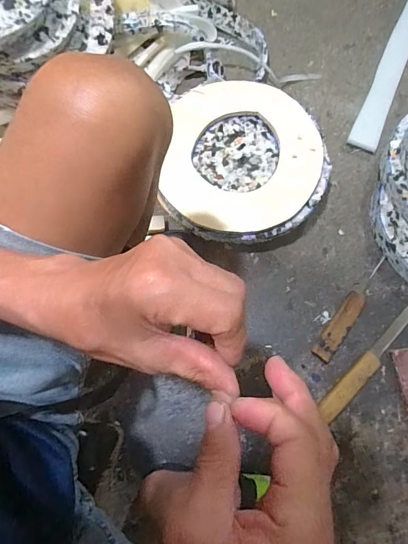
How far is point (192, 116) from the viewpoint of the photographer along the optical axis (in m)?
0.670

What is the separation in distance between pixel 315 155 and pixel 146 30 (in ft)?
1.420

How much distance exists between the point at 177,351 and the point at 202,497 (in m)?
0.068

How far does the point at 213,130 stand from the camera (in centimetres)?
67.1

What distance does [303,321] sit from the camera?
66.0 cm

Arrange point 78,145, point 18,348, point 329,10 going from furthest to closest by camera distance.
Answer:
1. point 329,10
2. point 18,348
3. point 78,145

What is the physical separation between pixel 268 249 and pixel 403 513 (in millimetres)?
464

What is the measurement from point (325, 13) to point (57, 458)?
101.7 cm

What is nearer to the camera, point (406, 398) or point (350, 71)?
point (406, 398)

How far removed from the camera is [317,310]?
66.2 centimetres

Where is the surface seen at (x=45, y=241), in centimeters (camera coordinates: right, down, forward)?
(-11.6, -2.3, 27.7)

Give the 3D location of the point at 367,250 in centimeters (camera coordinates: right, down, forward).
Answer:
(30.9, -4.3, 68.7)

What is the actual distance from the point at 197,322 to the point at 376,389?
1.853 ft

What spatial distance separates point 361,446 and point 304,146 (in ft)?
1.668

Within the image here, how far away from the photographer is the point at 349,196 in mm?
720

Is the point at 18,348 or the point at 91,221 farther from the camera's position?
the point at 18,348

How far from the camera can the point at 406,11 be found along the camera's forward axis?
836 mm

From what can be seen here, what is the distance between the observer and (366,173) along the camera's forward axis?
73.4 centimetres

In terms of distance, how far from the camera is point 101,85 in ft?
0.770

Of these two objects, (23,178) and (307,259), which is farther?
(307,259)

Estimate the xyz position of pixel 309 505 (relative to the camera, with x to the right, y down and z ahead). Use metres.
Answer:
(0.047, 0.102, 0.171)

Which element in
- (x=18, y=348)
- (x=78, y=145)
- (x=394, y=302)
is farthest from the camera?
(x=394, y=302)

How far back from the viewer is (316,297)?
26.35 inches
